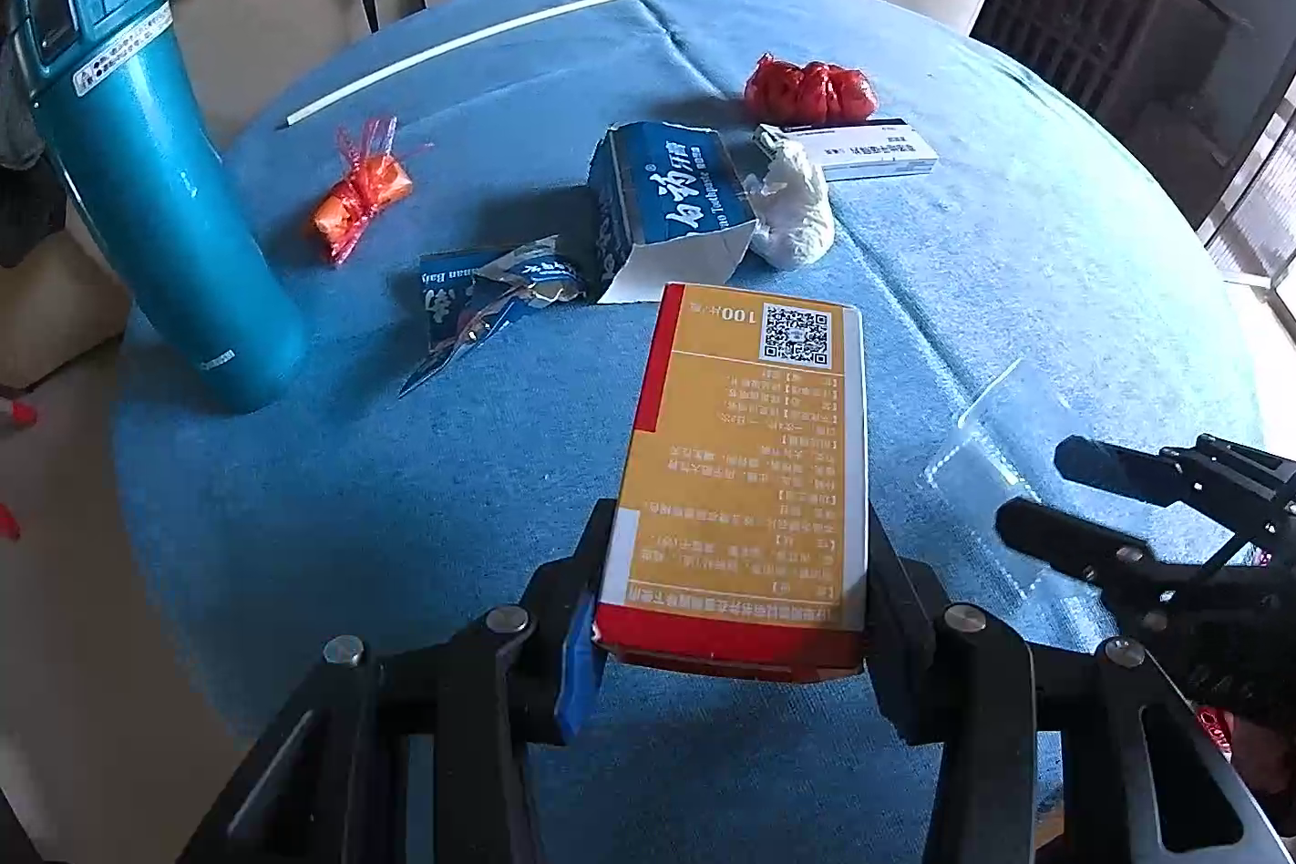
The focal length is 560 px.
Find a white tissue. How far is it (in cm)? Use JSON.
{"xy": [792, 199], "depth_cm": 25.1}
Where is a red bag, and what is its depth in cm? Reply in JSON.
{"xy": [782, 92], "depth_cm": 32.4}
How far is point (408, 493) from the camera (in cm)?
18.3
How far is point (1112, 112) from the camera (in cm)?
143.1
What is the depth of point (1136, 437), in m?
0.239
